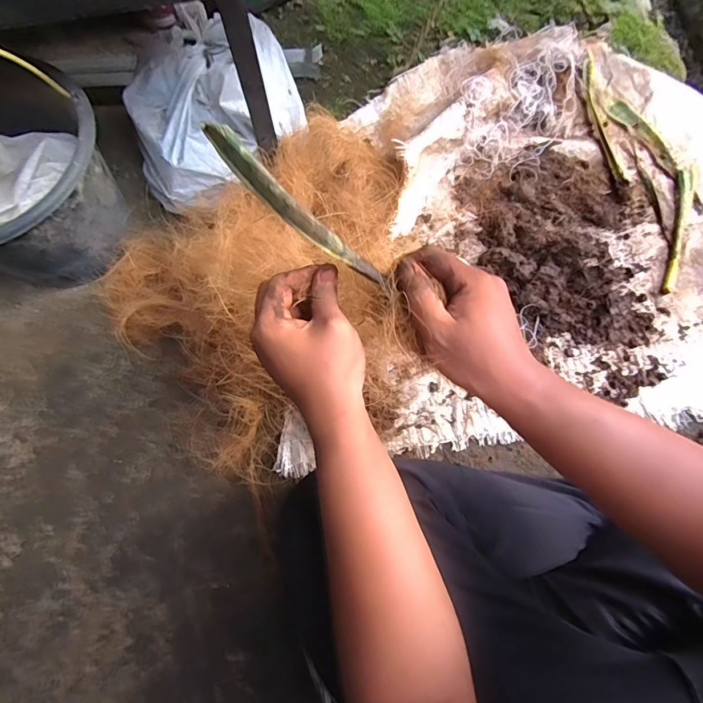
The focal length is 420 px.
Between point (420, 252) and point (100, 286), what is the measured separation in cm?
50.5

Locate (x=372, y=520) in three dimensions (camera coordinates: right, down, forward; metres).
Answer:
(0.016, 0.130, 0.320)

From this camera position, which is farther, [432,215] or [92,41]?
[92,41]

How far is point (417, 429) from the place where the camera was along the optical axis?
58.2cm

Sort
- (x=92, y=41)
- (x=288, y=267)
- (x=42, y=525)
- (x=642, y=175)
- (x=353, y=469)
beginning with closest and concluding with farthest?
(x=353, y=469) → (x=288, y=267) → (x=42, y=525) → (x=642, y=175) → (x=92, y=41)

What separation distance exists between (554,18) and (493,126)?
30.1 centimetres

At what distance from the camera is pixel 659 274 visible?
64.4cm

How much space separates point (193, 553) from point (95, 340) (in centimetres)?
34.5

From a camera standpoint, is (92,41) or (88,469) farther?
(92,41)

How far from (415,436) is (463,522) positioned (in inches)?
6.71

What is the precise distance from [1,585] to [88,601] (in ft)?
0.37

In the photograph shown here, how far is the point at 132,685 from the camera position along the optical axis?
1.640ft

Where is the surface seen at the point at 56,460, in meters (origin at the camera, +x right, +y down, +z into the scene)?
(-0.407, 0.150, 0.572)

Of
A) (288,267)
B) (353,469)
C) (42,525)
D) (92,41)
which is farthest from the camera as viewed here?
(92,41)

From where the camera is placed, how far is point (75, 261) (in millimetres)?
584

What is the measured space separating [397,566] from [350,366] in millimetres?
159

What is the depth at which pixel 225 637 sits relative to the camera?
516 mm

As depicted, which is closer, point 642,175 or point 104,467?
point 104,467

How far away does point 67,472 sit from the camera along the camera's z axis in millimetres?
565

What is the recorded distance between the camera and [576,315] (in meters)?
0.61

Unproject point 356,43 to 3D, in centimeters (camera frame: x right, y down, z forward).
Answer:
(1.0, -58.1, 78.1)

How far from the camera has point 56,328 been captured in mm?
633

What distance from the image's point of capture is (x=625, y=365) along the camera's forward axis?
23.77 inches
